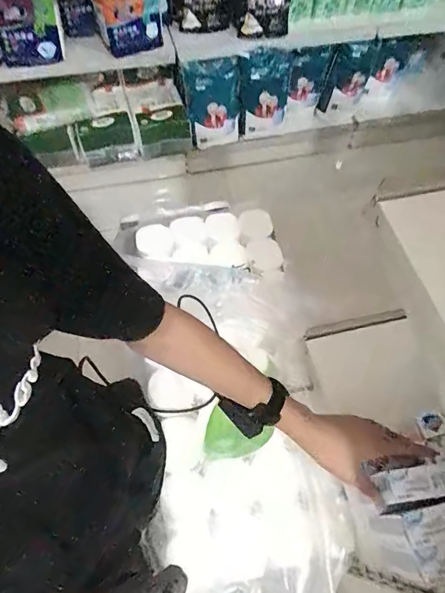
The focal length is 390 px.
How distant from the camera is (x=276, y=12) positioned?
4.295 feet

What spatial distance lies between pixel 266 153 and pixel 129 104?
591 millimetres

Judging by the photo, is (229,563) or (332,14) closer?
(229,563)

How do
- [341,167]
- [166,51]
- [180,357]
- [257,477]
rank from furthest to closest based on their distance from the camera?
[341,167] > [166,51] > [257,477] > [180,357]

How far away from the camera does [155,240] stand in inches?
33.52

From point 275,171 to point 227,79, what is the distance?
0.447 m

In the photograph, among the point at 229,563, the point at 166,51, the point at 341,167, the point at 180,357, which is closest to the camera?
the point at 180,357

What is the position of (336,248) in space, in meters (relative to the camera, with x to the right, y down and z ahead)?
(0.548, -0.230, 1.881)

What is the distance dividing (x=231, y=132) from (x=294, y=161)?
332 millimetres

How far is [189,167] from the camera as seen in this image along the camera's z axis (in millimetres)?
1691

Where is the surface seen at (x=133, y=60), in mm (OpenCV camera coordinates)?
(-321, -853, 1419)

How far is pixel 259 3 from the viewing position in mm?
1297

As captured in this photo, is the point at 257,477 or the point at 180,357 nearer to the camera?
the point at 180,357

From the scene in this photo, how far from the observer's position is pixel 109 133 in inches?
59.55

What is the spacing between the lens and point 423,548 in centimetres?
43.9

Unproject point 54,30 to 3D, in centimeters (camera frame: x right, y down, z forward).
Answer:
(-50.7, -80.4, 118.6)

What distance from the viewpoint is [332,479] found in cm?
64.1

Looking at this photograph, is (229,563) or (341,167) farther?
(341,167)

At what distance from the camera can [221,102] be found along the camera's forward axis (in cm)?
152.8

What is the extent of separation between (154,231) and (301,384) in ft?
1.450

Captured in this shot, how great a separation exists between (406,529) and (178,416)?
36.0cm

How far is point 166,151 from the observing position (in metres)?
1.635

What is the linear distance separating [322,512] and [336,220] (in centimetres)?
142.5
